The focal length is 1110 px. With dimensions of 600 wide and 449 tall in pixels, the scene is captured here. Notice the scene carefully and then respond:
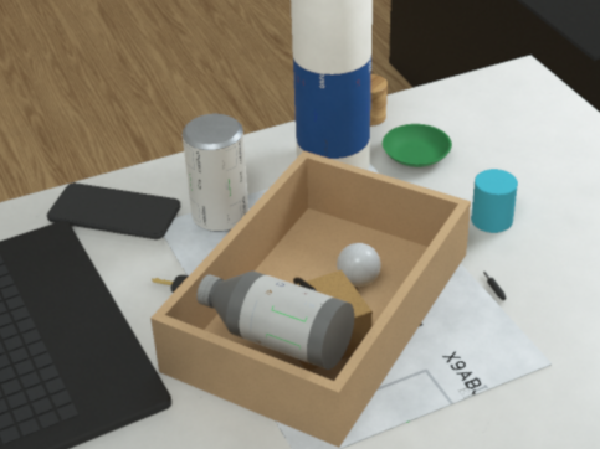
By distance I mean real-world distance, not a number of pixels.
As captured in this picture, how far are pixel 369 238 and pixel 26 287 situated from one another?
37.7 centimetres

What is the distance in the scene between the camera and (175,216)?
4.201 feet

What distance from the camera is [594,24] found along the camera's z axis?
7.142ft

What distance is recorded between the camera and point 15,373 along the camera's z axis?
108.6cm

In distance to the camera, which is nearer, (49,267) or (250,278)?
(250,278)

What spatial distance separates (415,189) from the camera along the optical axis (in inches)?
46.79

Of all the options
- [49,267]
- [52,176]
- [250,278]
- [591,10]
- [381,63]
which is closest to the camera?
[250,278]

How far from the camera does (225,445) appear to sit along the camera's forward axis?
1.026 metres

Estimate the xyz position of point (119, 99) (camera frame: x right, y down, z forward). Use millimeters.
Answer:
(-461, -319, 2839)

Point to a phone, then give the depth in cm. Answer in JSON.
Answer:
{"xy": [114, 211], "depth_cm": 128.0}

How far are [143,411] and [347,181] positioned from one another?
350 mm

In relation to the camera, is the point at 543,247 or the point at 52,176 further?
the point at 52,176

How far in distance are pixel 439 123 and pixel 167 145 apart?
1.357 metres

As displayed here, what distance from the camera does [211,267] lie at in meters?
1.109

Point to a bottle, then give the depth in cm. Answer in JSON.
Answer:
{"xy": [281, 315], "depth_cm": 99.9}

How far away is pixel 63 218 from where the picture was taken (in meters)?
1.272

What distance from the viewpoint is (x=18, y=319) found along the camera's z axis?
114.3 cm

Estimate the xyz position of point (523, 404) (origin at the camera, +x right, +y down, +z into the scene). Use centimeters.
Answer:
(21.1, 17.0, 105.6)

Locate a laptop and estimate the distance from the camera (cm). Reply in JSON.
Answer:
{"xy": [9, 355], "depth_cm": 110.6}

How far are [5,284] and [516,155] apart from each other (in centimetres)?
62.1

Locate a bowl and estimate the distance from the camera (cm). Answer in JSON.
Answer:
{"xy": [416, 144], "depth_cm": 137.6}
